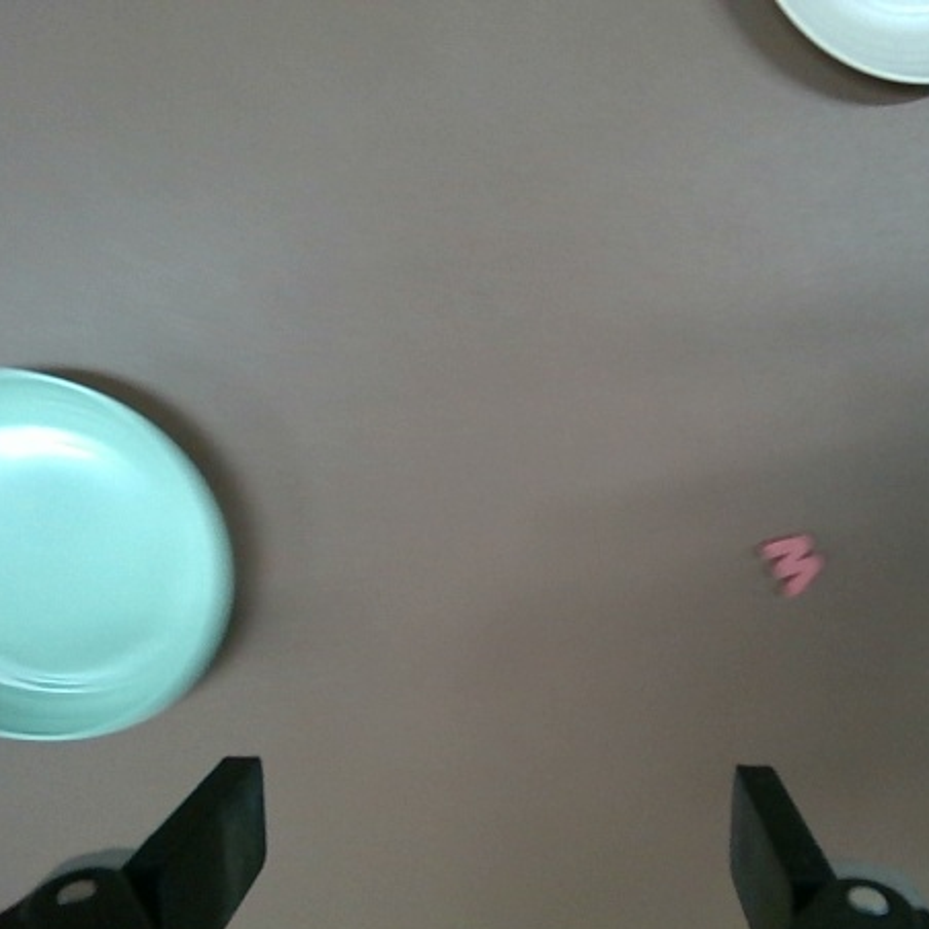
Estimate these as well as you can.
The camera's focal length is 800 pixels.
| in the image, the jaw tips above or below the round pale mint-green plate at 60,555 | Below. |
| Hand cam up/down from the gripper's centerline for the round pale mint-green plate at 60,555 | Up. |
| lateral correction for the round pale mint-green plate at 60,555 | Left. |
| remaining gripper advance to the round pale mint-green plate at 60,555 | 262 millimeters. |
